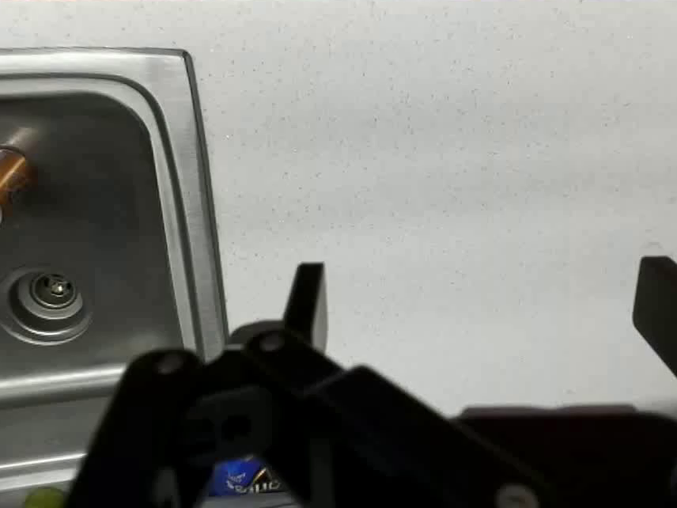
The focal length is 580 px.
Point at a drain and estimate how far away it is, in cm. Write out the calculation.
Location: (45, 316)
Edge pixels: (43, 269), (43, 343)
Apparent span = 343 − 269 = 74 px
Physical span ≈ 9.9 cm
Depth = focal length × physical span / apparent span = 580 × 9.9 / 74 = 77.6 cm
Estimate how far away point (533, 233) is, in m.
0.669
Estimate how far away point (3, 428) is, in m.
0.713
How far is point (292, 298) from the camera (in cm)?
13.7
